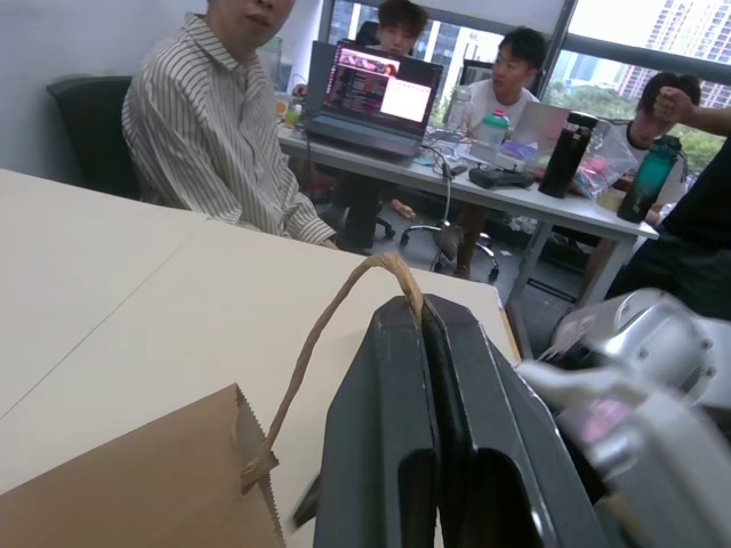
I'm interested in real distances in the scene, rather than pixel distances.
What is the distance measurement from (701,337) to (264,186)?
0.857m

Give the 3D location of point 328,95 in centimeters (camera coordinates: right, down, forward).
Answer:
(-9.6, -51.3, 127.2)

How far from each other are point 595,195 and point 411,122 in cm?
53.6

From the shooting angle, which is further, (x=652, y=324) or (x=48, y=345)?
(x=48, y=345)

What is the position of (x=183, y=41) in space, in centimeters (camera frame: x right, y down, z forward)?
(-31.4, -41.2, 78.4)

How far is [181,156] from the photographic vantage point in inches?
31.23

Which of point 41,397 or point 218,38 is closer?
point 41,397

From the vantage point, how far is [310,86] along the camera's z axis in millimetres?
1288

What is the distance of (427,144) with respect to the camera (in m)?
1.332

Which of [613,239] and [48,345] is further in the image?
[613,239]

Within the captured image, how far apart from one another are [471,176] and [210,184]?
2.094 ft

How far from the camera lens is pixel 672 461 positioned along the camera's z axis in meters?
0.144

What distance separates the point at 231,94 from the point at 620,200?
97.9cm

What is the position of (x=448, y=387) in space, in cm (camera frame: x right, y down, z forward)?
(1.3, 1.7, 6.6)

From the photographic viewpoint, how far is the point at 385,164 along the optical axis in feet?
3.683

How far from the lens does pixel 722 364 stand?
0.745 ft

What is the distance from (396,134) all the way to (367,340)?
1.264 metres

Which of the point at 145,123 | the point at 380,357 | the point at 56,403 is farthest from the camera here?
the point at 145,123

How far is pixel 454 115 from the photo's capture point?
153.4 cm

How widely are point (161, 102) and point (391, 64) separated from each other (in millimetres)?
672

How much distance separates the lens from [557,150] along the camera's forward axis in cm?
112.4

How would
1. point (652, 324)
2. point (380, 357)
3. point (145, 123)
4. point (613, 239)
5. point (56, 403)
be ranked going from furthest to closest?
1. point (613, 239)
2. point (145, 123)
3. point (56, 403)
4. point (652, 324)
5. point (380, 357)

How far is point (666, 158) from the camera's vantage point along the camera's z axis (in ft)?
3.312
